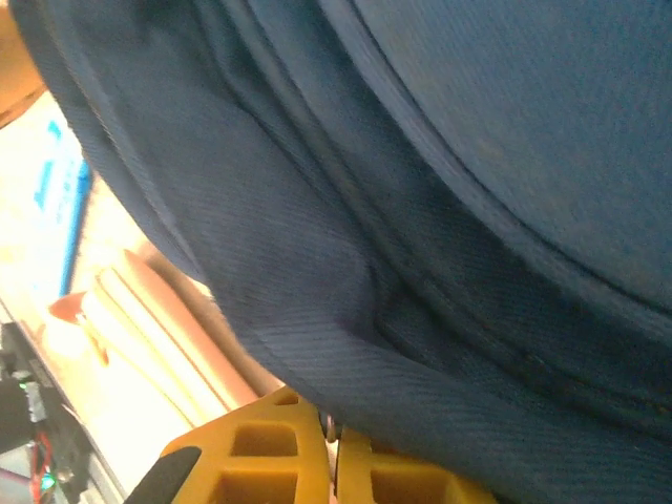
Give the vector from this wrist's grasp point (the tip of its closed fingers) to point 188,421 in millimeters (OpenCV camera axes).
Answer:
(-69, 47, 99)

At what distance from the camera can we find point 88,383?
321mm

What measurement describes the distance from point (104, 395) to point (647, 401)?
13.02 inches

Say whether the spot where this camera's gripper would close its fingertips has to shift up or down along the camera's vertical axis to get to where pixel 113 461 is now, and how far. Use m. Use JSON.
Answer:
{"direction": "down", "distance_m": 0.125}

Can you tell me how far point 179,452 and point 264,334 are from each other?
0.021m

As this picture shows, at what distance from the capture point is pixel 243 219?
82 millimetres

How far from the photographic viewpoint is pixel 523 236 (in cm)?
8.3

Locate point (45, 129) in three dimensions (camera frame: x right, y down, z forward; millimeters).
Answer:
(-223, -93, 317)

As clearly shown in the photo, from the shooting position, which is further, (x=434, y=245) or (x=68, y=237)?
(x=68, y=237)

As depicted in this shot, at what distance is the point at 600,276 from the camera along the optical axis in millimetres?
78

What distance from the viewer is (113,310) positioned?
8.83 inches

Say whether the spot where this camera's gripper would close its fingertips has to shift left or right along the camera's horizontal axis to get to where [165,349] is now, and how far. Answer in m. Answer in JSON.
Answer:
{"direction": "left", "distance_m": 0.084}

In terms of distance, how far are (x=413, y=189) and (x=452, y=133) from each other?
0.017m

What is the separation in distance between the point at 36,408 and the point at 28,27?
1.233ft

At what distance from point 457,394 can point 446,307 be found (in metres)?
0.036

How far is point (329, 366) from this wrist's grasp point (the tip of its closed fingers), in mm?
34

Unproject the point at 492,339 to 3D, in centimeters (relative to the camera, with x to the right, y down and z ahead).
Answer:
(3.6, 2.0, 9.2)

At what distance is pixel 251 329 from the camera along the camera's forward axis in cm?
7.0

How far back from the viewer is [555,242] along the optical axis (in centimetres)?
8.0

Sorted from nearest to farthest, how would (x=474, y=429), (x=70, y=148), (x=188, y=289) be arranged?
(x=474, y=429) < (x=188, y=289) < (x=70, y=148)

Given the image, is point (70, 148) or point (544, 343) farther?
point (70, 148)

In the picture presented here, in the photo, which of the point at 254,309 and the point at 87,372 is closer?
the point at 254,309

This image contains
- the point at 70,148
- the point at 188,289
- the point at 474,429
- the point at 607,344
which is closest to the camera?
the point at 474,429

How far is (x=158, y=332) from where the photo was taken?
0.685 feet

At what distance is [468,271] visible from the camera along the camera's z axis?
94 mm

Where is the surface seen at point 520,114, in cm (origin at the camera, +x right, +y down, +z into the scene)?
(3.6, -2.6, 8.0)
